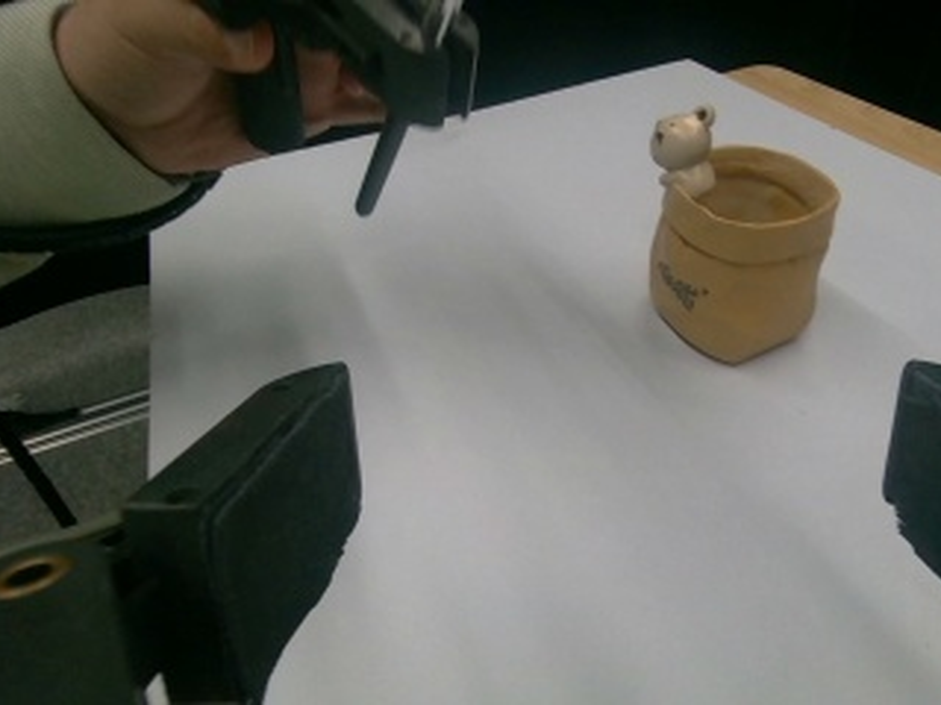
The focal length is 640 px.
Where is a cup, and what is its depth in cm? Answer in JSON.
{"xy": [742, 262], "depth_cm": 27.2}
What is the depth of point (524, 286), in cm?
36.5
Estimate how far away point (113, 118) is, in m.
0.24
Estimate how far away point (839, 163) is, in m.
0.46
